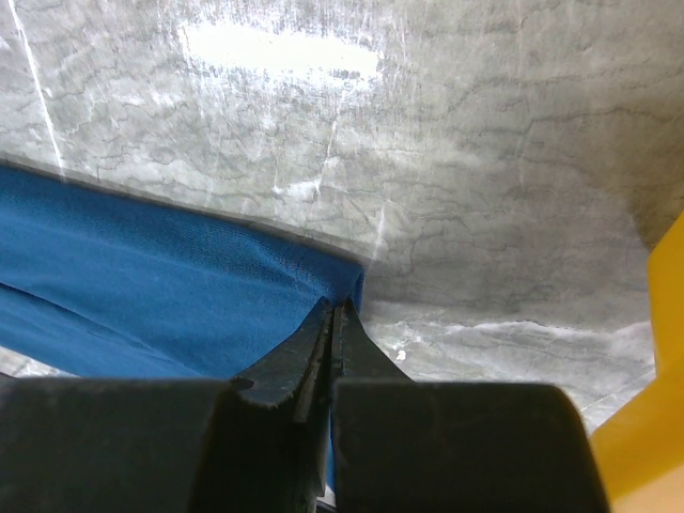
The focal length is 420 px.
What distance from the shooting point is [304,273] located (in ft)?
0.472

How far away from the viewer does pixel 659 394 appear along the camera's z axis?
0.061 metres

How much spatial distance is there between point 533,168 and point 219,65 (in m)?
0.084

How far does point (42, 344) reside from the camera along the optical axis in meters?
0.300

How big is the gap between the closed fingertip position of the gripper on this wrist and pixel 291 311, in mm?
26

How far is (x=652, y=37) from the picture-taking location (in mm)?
76

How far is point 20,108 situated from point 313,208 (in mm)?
112

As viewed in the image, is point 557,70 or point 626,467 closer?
point 626,467

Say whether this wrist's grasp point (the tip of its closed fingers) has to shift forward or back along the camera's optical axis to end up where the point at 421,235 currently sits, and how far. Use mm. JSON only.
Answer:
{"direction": "back", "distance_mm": 23}

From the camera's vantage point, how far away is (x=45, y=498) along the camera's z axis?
0.029 meters

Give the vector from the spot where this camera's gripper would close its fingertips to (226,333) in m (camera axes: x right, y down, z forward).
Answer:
(-0.053, 0.019, 0.048)

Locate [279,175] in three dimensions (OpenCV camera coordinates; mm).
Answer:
(-22, -24, 128)

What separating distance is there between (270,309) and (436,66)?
0.114m

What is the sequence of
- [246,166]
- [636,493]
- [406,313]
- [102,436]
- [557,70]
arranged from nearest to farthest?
[102,436] → [636,493] → [557,70] → [246,166] → [406,313]

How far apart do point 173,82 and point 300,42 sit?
0.043m

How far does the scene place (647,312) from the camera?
0.387ft

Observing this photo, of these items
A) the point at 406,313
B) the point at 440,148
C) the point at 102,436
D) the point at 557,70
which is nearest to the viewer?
the point at 102,436

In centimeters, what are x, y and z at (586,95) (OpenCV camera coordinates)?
(4.9, -3.3, 8.6)

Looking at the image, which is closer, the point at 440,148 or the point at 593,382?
the point at 440,148

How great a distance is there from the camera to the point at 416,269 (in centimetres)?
13.7

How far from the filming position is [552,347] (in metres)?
0.141

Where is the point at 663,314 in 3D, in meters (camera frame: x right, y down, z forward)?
(0.064, 0.012, 0.085)

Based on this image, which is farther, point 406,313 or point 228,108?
point 406,313

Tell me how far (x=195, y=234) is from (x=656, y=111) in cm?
14.1

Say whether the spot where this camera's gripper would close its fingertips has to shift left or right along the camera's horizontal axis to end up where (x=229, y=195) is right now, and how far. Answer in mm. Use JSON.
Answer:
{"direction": "left", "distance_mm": 36}

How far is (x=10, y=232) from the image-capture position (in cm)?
19.7

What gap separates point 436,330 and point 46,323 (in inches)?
9.84
